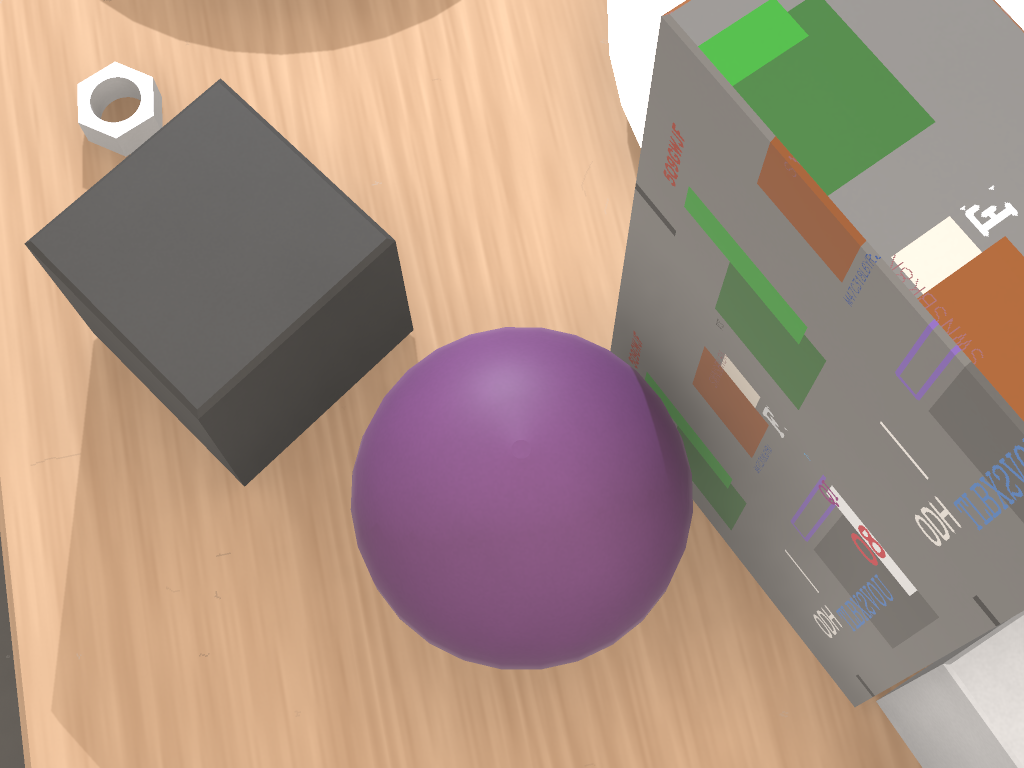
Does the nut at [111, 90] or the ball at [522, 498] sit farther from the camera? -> That would be the nut.
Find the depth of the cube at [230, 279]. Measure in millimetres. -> Approximately 317 mm.
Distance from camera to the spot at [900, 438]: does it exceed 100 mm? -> Yes
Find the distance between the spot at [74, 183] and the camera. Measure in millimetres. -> The spot at [74, 183] sits about 387 mm away.
